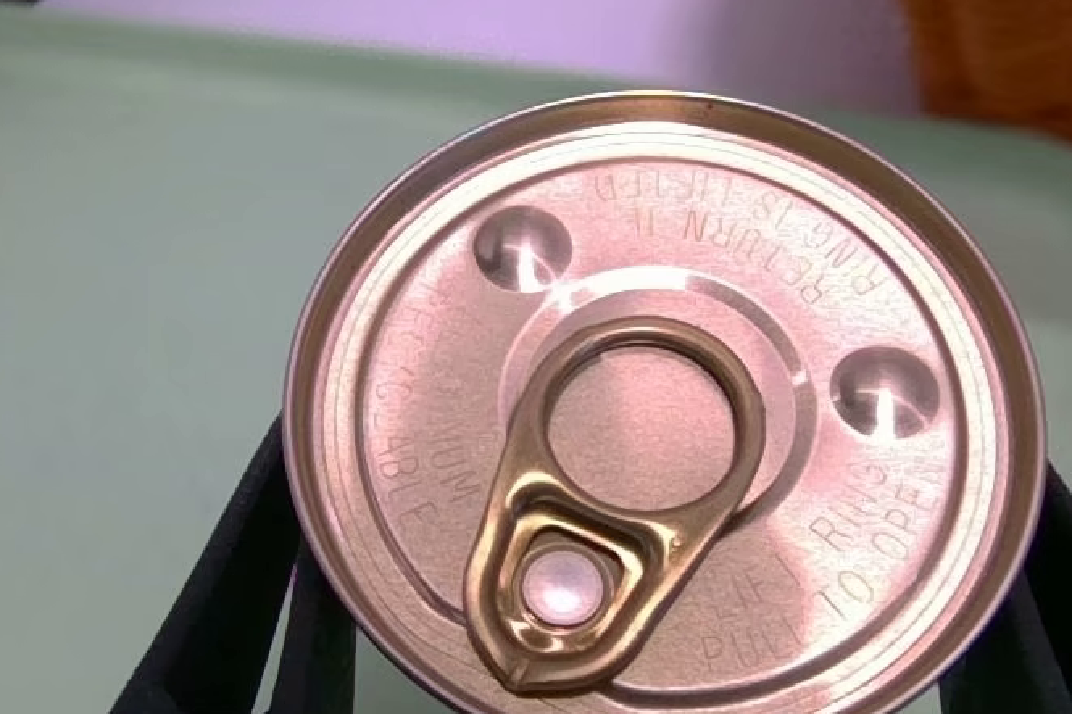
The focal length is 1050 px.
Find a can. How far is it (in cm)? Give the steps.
Pixel: (663, 419)
Opposite edges: (296, 503), (1030, 357)
Size in pixels = √((1030 - 296)² + (503 - 357)²) = 748 px
True size ≈ 6.8 cm
Depth = focal length × true size / size in pixels = 1050 × 6.8 / 748 = 9.5 cm
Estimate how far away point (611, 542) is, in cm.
8.9
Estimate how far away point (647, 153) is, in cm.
10.6
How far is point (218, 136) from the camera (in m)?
0.271
